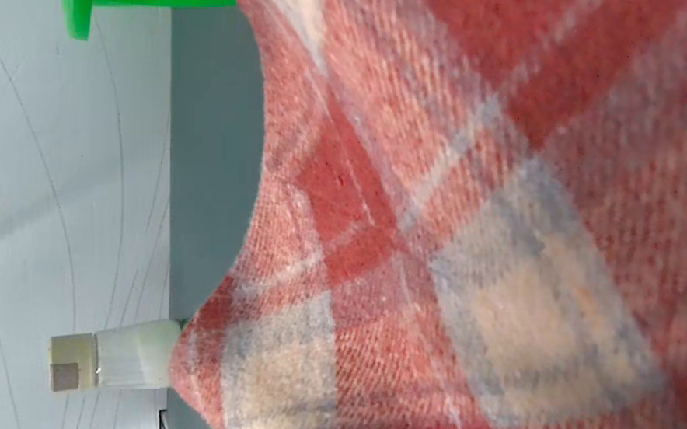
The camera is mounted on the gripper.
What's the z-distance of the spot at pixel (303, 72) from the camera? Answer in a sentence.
The spot at pixel (303, 72) has a depth from the camera of 6.7 in.
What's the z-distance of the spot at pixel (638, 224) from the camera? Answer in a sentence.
The spot at pixel (638, 224) has a depth from the camera of 3.1 in.
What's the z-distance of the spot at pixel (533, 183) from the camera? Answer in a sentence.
The spot at pixel (533, 183) has a depth from the camera of 3.7 in.
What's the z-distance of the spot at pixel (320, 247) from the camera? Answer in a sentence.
The spot at pixel (320, 247) has a depth from the camera of 7.4 in.
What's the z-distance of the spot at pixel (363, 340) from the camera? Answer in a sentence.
The spot at pixel (363, 340) has a depth from the camera of 6.4 in.
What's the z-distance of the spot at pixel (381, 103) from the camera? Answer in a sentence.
The spot at pixel (381, 103) has a depth from the camera of 4.8 in.
